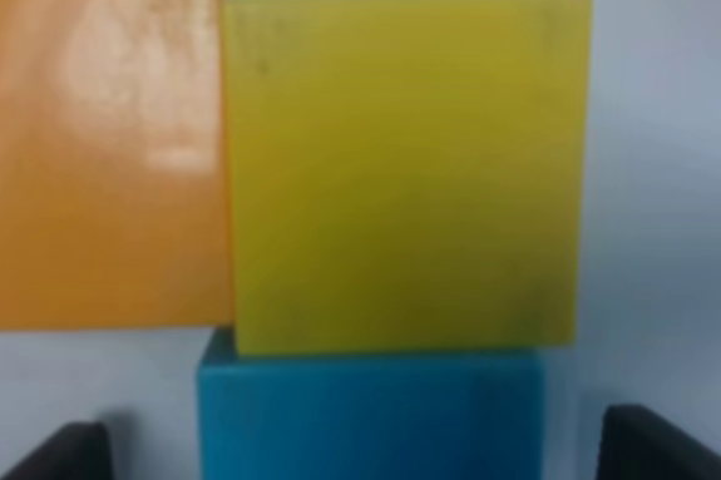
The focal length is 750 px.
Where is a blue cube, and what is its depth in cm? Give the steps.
Position in the image: (370, 454)
Edge pixels: (201, 447), (541, 447)
Apparent span = 541 - 201 = 340 px
Real span ~ 4.2 cm
Distance = focal length * real span / apparent span = 750 * 4.2 / 340 = 9.3 cm
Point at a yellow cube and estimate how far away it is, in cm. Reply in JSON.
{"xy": [408, 172], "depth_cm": 9.0}
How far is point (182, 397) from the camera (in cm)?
12.4
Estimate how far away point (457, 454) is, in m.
0.095
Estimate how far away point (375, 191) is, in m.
0.090
